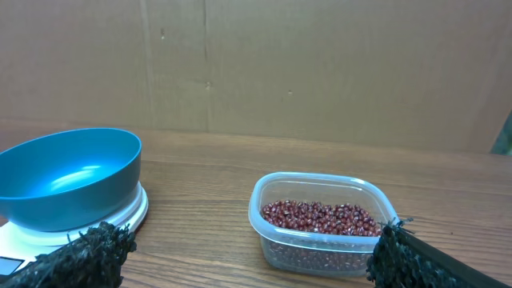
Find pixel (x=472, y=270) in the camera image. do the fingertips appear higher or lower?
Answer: higher
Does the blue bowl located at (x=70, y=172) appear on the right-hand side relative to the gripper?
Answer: no
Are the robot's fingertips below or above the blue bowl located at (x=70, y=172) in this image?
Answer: below
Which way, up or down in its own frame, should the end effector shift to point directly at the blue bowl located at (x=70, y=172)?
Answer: down
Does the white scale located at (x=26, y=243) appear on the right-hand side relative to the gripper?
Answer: no
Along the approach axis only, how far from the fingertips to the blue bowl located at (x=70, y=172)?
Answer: 25.0 centimetres
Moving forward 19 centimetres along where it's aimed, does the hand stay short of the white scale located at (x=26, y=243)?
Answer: no
